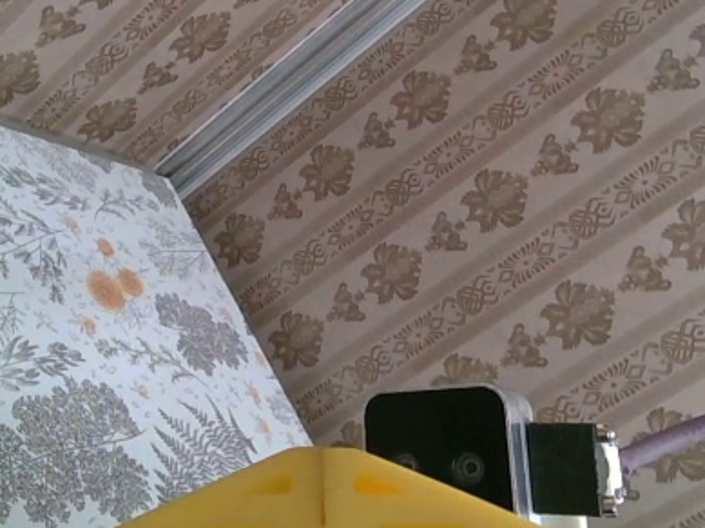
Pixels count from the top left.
Of the spot at column 609, row 80 and the spot at column 254, row 521, the one in front from the camera's view is the spot at column 254, row 521.
The camera depth at the spot at column 410, row 523 is 0.07 m.
Measured from the camera, the spot at column 160, row 205 is 0.76 m away.
